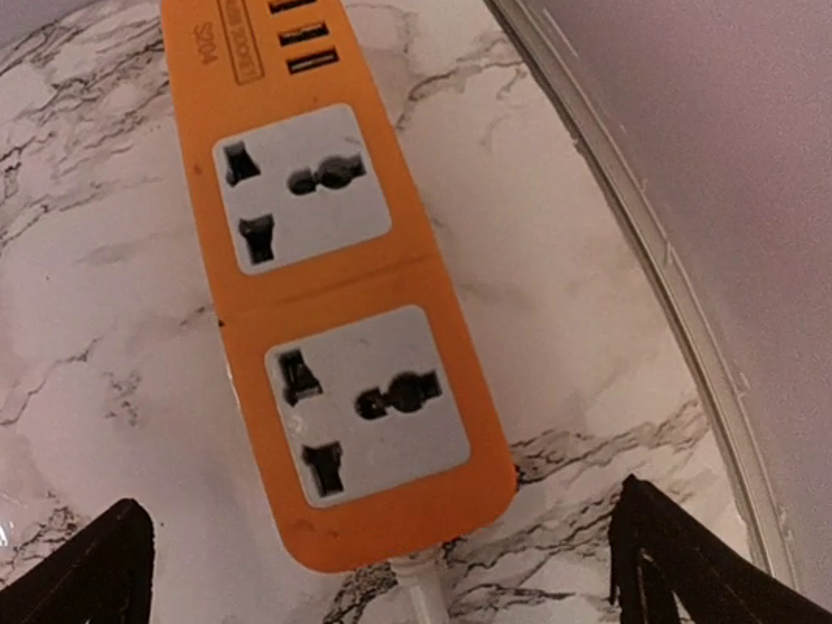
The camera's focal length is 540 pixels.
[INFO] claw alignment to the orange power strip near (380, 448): Right 1 mm, up 11 mm.
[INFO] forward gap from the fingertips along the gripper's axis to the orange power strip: 13 mm.
